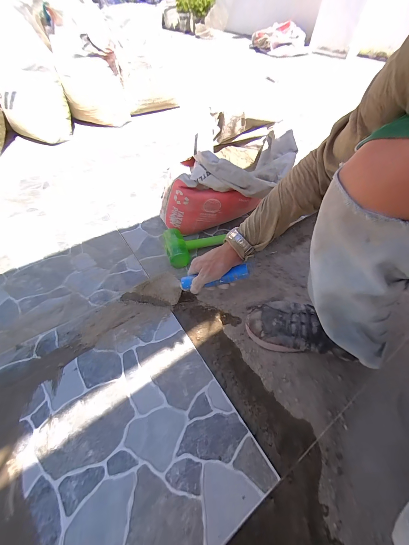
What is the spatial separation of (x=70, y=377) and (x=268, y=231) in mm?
504

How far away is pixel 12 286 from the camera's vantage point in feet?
1.948

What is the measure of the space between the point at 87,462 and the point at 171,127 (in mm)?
1591

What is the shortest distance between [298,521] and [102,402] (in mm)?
383

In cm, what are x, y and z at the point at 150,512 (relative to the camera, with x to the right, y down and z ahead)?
(-8.7, 37.7, 38.4)

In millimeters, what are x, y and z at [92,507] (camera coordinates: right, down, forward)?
(-181, 372, 384)

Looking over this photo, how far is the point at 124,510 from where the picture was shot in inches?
15.10

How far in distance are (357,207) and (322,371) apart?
41.3cm

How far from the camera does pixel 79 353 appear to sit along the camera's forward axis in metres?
0.509

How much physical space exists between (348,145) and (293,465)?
51.7 centimetres

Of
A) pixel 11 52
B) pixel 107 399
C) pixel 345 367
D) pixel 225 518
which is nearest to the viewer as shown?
pixel 225 518

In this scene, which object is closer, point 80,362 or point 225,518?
point 225,518

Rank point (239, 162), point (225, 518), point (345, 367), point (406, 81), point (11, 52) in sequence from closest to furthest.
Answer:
point (406, 81) < point (225, 518) < point (345, 367) < point (239, 162) < point (11, 52)

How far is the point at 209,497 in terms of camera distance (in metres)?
0.395

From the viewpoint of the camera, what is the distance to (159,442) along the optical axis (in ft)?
1.419

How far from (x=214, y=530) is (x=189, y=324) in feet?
1.090

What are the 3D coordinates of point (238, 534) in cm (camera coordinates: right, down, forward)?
(5.0, 39.6, 37.8)

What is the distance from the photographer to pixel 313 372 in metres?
0.510

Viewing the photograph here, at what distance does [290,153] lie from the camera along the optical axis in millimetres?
630

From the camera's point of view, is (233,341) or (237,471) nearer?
(237,471)

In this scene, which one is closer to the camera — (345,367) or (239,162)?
(345,367)

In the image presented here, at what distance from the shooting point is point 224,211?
64.2 cm

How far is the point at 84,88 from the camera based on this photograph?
1.002 metres
